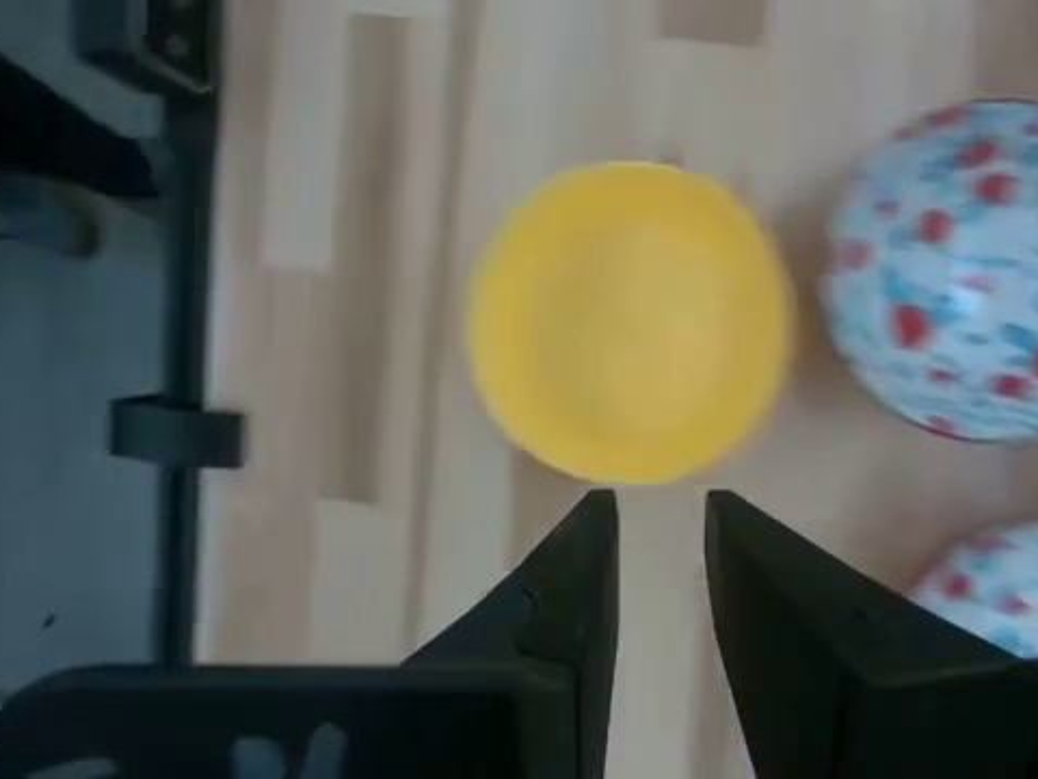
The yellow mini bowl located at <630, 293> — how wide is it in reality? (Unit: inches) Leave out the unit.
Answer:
5
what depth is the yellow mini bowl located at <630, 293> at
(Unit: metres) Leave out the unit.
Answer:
0.30
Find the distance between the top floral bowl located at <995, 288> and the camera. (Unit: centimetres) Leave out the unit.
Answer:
23
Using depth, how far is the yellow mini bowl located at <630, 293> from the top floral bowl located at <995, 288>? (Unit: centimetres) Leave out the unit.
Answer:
14
